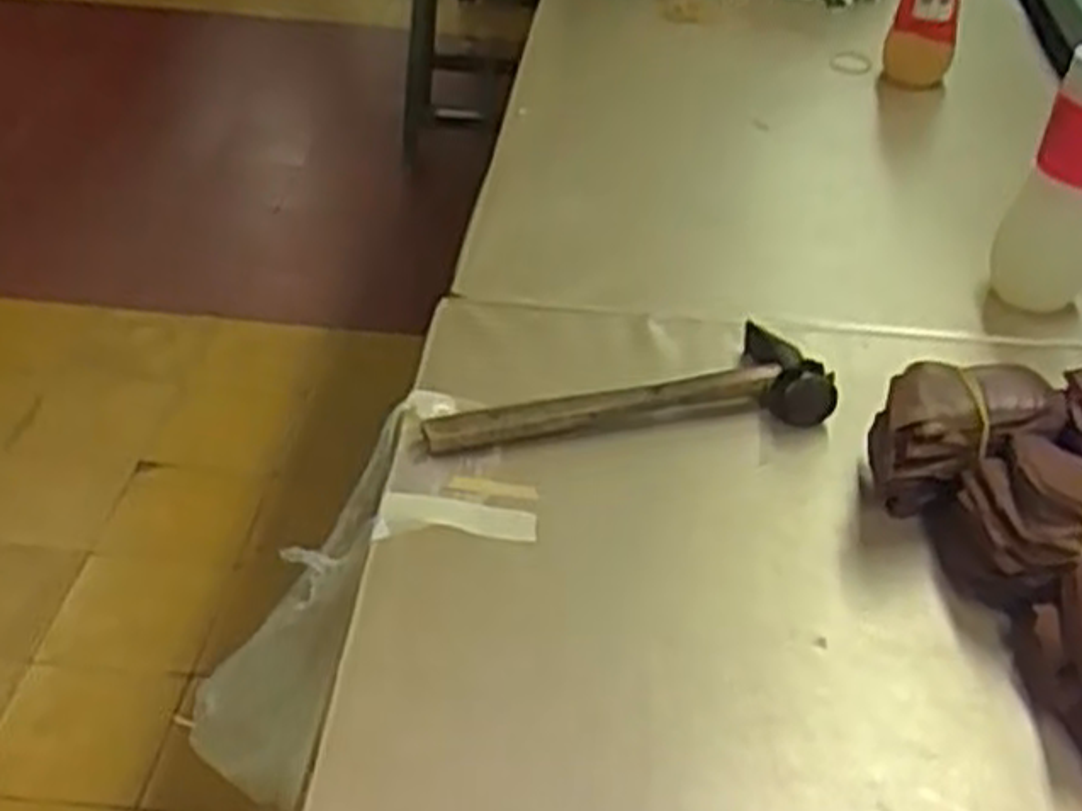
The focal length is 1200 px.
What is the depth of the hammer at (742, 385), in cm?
73.1
